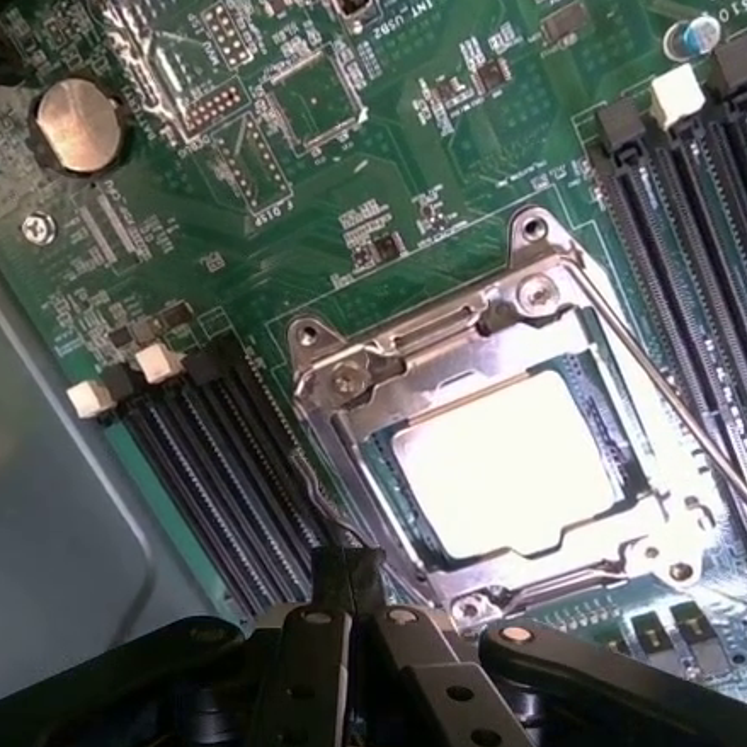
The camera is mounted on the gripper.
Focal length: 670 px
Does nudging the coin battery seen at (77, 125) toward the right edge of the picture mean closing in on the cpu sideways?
Yes
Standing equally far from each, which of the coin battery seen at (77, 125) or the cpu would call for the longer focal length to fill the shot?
The coin battery
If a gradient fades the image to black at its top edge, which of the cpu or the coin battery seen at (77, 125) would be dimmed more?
The coin battery
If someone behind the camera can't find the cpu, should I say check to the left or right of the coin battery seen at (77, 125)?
Right
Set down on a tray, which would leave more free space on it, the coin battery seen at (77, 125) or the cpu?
The coin battery
